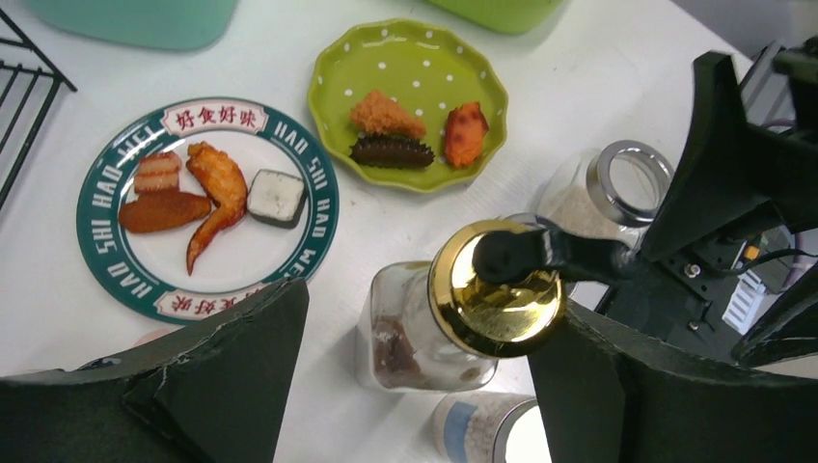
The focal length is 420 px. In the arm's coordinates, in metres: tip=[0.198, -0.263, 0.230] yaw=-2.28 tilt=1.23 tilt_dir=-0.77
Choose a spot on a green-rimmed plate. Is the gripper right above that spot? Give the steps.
Green-rimmed plate: at (257, 253)
Where the gripper would land: (410, 287)
Error right in the picture ≈ -0.095 m
Error up in the picture ≈ 0.071 m
Picture right, in the arm's axes = (cos(yaw), sin(yaw)) = (cos(-2.28), sin(-2.28)) = (-0.651, -0.759)
Picture up, in the arm's axes = (-sin(yaw), cos(yaw)) = (0.759, -0.651)
Move = error right × picture right + error up × picture up = -0.095 × (-0.651, -0.759) + 0.071 × (0.759, -0.651) = (0.116, 0.026) m
Target = tip + move = (0.198, -0.263) + (0.116, 0.026) = (0.314, -0.237) m
Distance to move = √(0.116² + 0.026²) = 0.119 m
Lined up (within 0.02 m)? 0.119 ≥ 0.02, so no
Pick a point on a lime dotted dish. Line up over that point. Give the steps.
Lime dotted dish: at (398, 57)
Where the gripper would land: (410, 287)
Error right in the picture ≈ 0.018 m (measured parallel to the ground, though from here the point appears left of the landing spot)
Error up in the picture ≈ 0.288 m
Picture right, in the arm's axes = (cos(yaw), sin(yaw)) = (cos(-2.28), sin(-2.28)) = (-0.651, -0.759)
Picture up, in the arm's axes = (-sin(yaw), cos(yaw)) = (0.759, -0.651)
Move = error right × picture right + error up × picture up = 0.018 × (-0.651, -0.759) + 0.288 × (0.759, -0.651) = (0.207, -0.201) m
Target = tip + move = (0.198, -0.263) + (0.207, -0.201) = (0.405, -0.464) m
Distance to move = √(0.207² + (-0.201)²) = 0.289 m
Lined up to begin with (within 0.02 m)? 0.289 ≥ 0.02, so no
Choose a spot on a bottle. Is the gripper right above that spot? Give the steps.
Bottle: at (444, 322)
Where the gripper would land: (410, 287)
Error right in the picture ≈ 0.001 m
Error up in the picture ≈ -0.019 m
Picture right, in the arm's axes = (cos(yaw), sin(yaw)) = (cos(-2.28), sin(-2.28)) = (-0.651, -0.759)
Picture up, in the arm's axes = (-sin(yaw), cos(yaw)) = (0.759, -0.651)
Move = error right × picture right + error up × picture up = 0.001 × (-0.651, -0.759) + (-0.019) × (0.759, -0.651) = (-0.015, 0.012) m
Target = tip + move = (0.198, -0.263) + (-0.015, 0.012) = (0.183, -0.251) m
Distance to move = √((-0.015)² + 0.012²) = 0.019 m
Lined up (within 0.02 m)? 0.019 < 0.02, so yes
